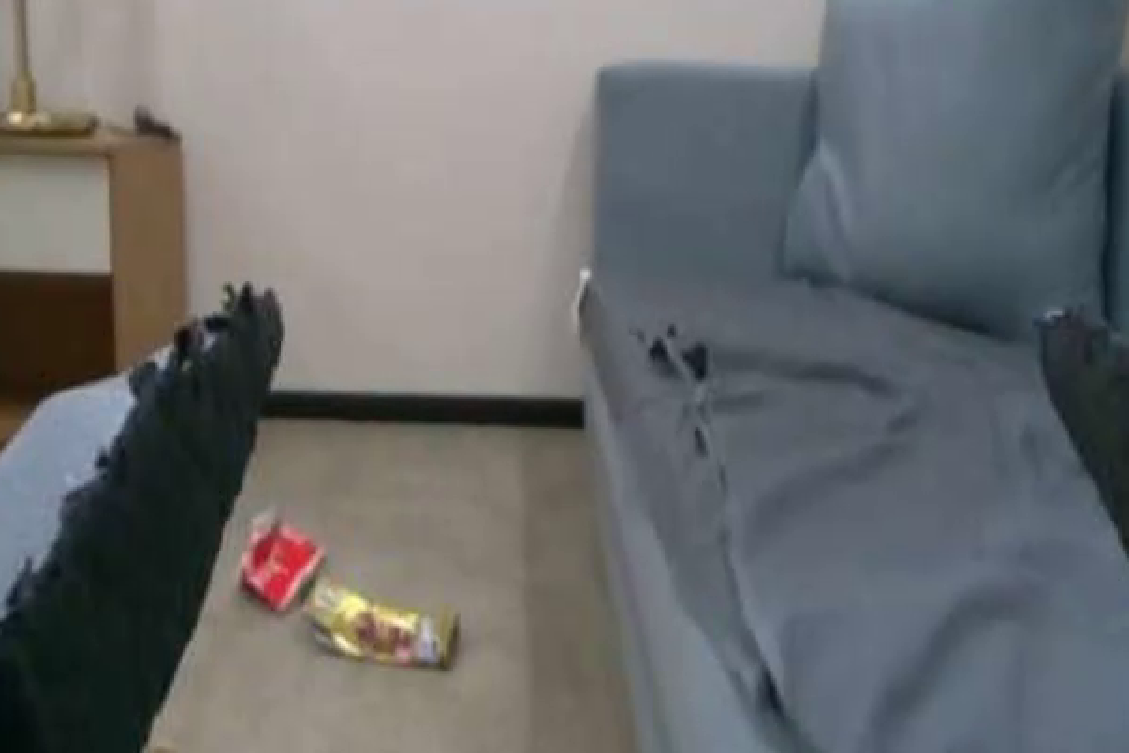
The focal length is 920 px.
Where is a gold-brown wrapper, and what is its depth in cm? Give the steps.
Location: (356, 628)
Opposite edges: (306, 610), (453, 649)
Apparent size = √((453 − 306)² + (649 − 610)²) = 152 px
Real size ≈ 19.6 cm
Distance from the camera = focal length × real size / apparent size = 920 × 19.6 / 152 = 118.6 cm
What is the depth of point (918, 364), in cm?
104.8
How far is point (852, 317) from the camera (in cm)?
129.0
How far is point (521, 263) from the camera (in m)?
1.93
